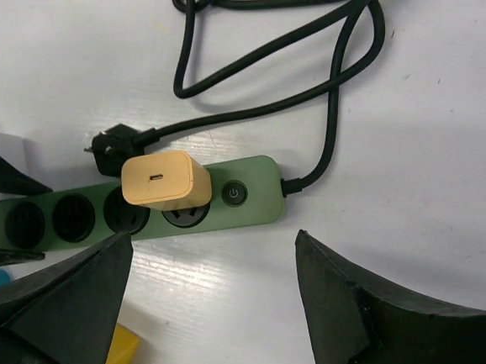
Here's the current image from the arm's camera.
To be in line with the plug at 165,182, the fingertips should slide 28 millimetres to the left.
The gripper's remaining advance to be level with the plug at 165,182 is 44 millimetres.
